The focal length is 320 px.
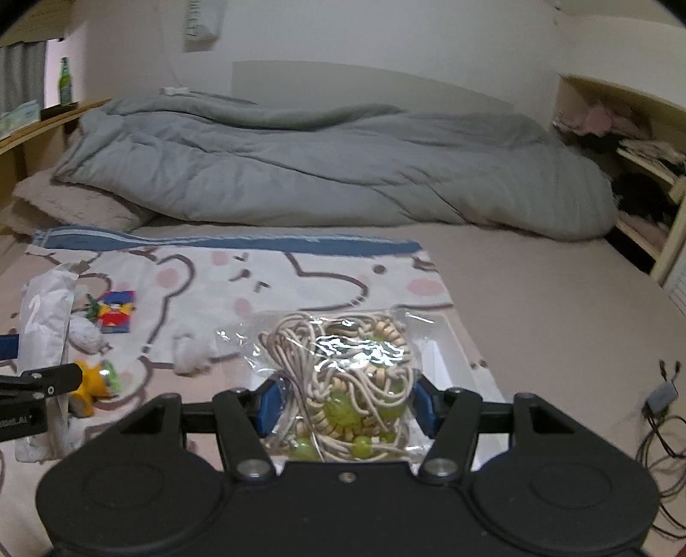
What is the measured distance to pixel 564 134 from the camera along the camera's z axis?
42.30 inches

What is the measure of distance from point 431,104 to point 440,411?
1.299 metres

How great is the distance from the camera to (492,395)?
0.364 metres

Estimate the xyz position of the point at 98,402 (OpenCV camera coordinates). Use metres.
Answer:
(-0.328, 0.138, 0.303)

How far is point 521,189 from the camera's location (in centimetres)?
80.7

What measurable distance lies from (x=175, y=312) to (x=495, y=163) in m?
0.930

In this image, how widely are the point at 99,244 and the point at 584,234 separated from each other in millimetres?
1383

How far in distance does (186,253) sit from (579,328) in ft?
2.622

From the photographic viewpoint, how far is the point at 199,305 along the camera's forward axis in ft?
1.563

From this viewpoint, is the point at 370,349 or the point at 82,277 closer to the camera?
the point at 370,349

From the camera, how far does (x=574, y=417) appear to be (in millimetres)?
371

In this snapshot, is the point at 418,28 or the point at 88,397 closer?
the point at 88,397

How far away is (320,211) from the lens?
723 mm

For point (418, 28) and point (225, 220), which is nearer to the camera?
point (225, 220)

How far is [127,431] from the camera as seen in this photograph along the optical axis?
2.41 inches

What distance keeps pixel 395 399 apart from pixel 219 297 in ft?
1.454

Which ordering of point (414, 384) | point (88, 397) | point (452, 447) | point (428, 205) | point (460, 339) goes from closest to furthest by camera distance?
point (452, 447), point (414, 384), point (88, 397), point (460, 339), point (428, 205)

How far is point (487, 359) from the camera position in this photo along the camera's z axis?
464 mm

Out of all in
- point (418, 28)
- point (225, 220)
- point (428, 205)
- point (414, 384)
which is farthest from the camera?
point (418, 28)

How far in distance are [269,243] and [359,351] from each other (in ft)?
1.743

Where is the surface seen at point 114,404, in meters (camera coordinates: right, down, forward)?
(-0.301, 0.137, 0.309)

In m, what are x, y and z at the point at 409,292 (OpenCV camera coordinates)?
(0.104, -0.007, 0.548)

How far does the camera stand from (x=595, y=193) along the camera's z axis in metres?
0.816
